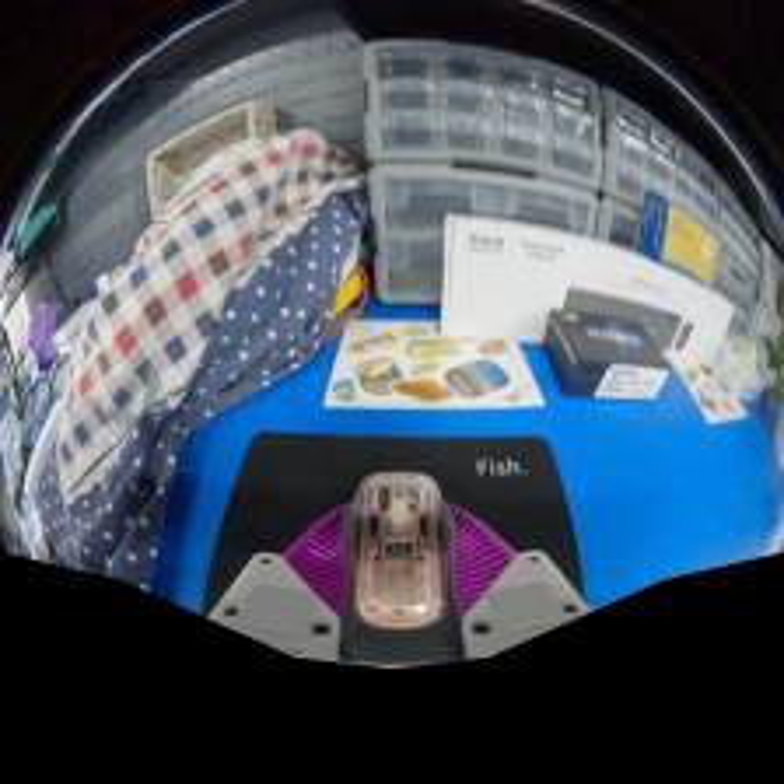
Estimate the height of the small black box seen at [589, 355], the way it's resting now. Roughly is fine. 54 millimetres
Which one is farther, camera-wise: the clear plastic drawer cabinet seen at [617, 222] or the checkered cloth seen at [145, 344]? the clear plastic drawer cabinet
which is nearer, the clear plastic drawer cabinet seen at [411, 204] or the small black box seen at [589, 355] the small black box
